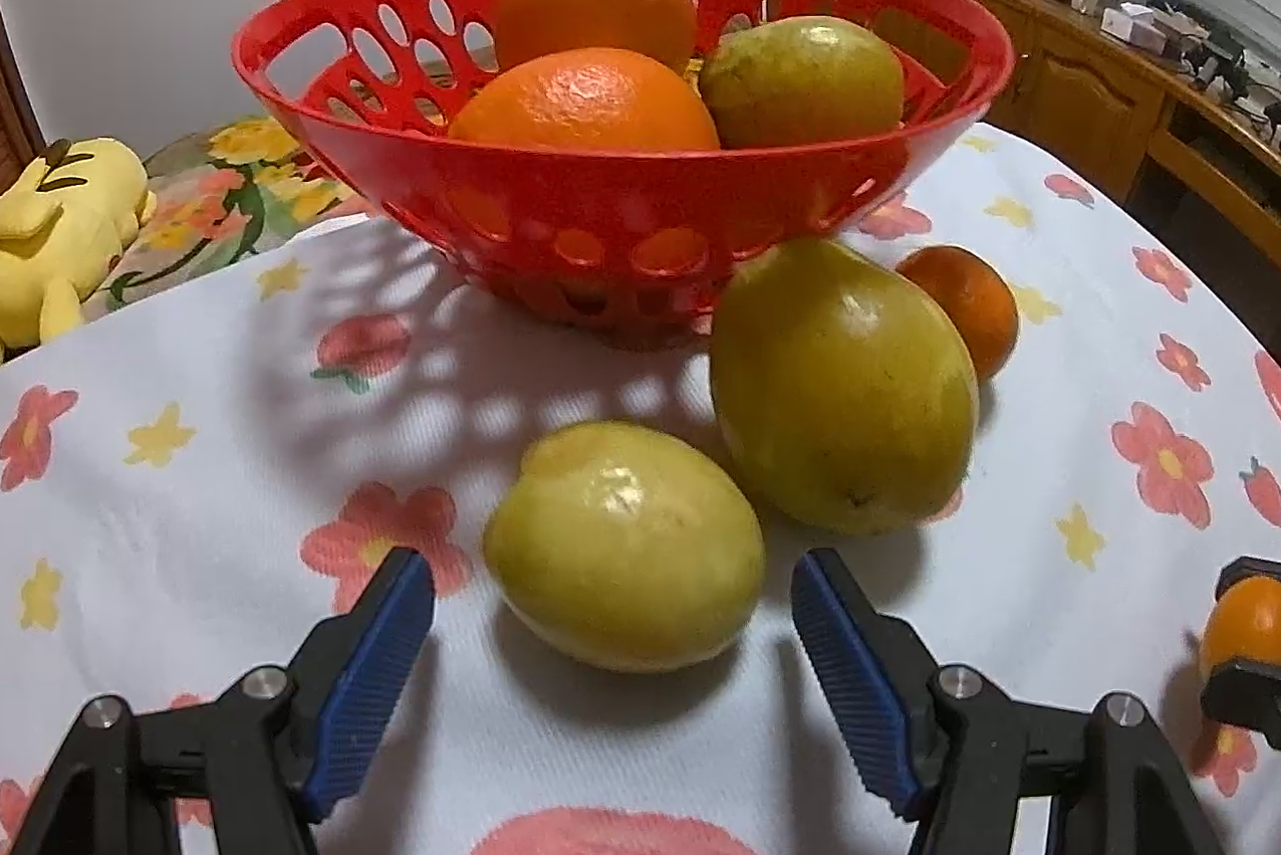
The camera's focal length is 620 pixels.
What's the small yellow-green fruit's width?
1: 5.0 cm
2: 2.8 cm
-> 1
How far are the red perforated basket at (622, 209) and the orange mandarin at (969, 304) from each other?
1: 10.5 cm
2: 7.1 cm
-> 1
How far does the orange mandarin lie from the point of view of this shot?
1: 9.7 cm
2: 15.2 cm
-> 2
